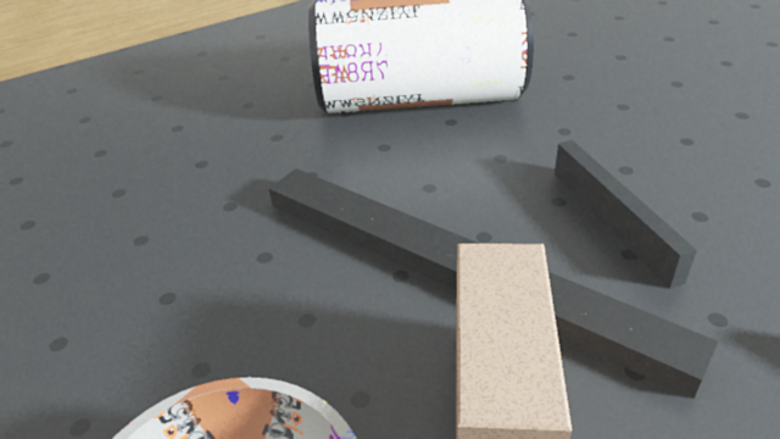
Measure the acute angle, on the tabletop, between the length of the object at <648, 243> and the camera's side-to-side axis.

69 deg.

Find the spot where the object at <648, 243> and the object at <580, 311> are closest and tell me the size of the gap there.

0.028 meters.

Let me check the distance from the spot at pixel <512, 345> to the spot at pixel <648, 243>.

0.117 meters.

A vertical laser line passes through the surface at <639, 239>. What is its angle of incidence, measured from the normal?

90 deg.

